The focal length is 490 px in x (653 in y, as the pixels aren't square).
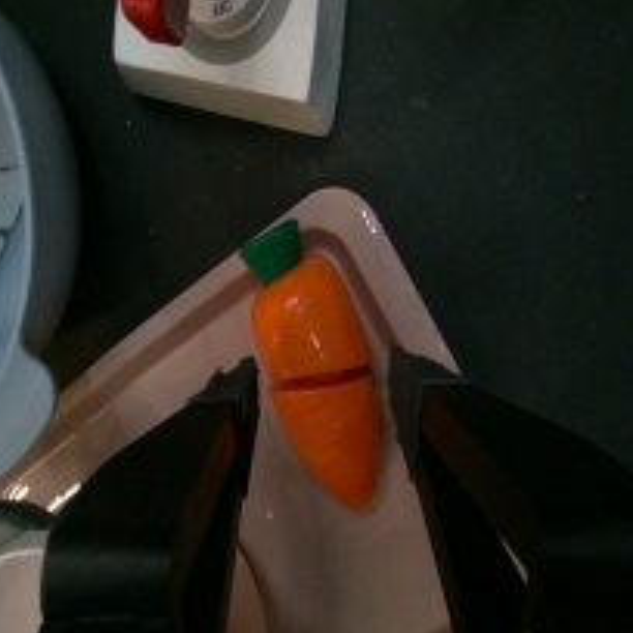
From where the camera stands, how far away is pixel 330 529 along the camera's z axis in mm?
192

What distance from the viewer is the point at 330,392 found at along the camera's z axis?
0.517ft

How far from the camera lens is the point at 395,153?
0.182 m

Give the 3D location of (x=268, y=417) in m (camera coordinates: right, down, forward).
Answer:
(-0.019, 0.030, 0.192)

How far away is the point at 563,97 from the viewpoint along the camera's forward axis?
0.173 m

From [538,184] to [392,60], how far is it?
0.204ft

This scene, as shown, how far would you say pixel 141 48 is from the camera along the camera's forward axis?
0.162 meters

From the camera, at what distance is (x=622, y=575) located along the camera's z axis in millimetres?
62

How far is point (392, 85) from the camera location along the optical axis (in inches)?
7.08

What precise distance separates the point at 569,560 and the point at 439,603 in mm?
142

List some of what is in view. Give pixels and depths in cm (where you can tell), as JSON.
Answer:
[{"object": "green stub", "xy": [274, 252], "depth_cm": 15.9}, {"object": "pale pink rectangular tray", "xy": [398, 311]}]

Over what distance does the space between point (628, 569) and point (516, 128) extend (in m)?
0.139

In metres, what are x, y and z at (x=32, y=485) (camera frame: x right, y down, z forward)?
(-0.126, 0.056, 0.209)

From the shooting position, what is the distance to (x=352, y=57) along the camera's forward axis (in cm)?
18.1
